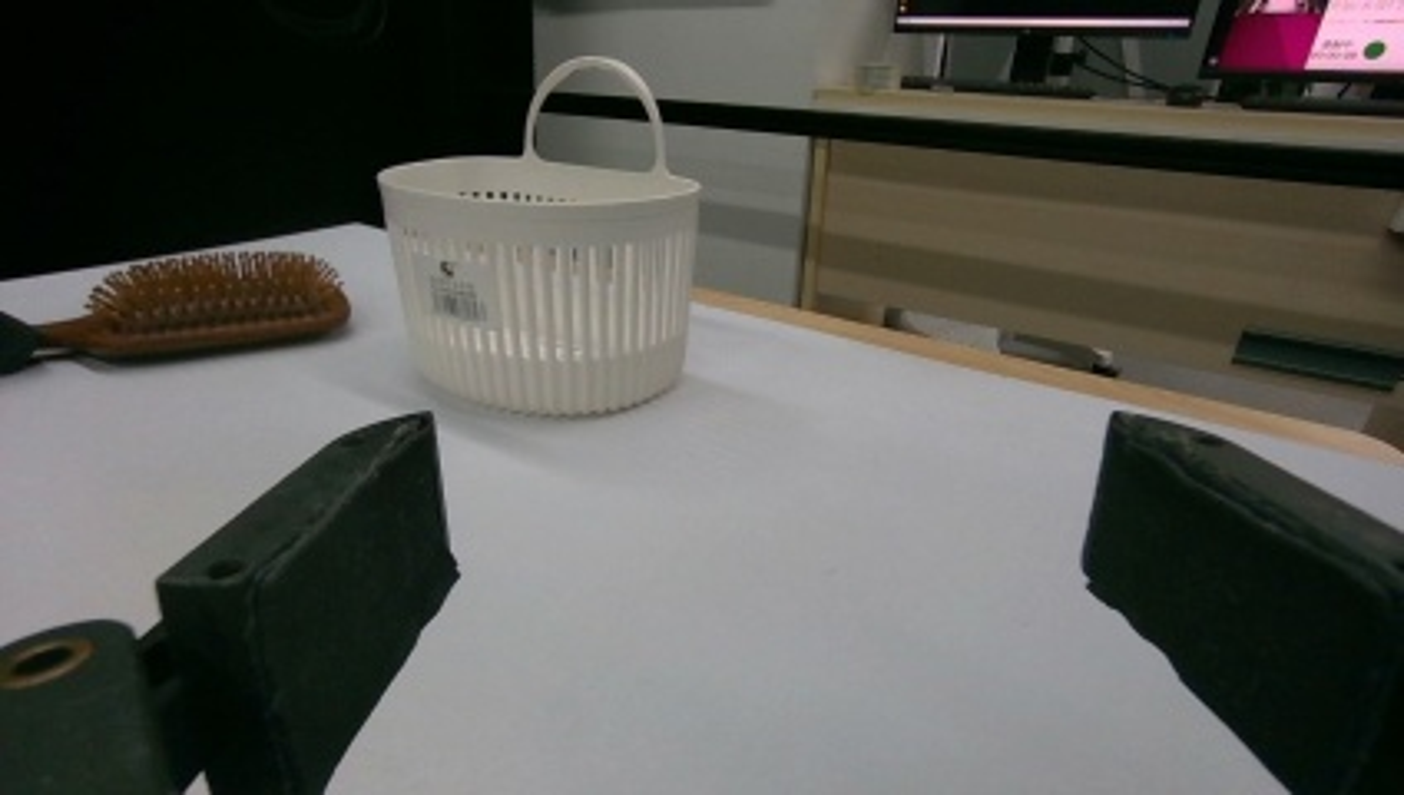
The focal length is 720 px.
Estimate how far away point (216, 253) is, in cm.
58.6
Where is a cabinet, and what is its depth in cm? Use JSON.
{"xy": [1074, 233], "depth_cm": 128.5}
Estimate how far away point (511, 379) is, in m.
0.326
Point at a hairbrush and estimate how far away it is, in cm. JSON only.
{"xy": [206, 306], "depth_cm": 39.8}
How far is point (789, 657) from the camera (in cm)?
20.6
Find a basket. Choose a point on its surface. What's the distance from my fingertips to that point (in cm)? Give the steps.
Where the fingertips would meet: pixel (756, 439), depth ≈ 11.2 cm
Basket: pixel (541, 283), depth ≈ 30.8 cm
Ahead = object depth - fingertip depth = 30.8 - 11.2 = 19.6 cm
Right of the fingertips ≈ -7.6 cm
Down from the fingertips ≈ -5.5 cm
Distance = √(ahead² + right² + down²) = √(19.6² + (-7.6)² + (-5.5)²) = 21.7 cm
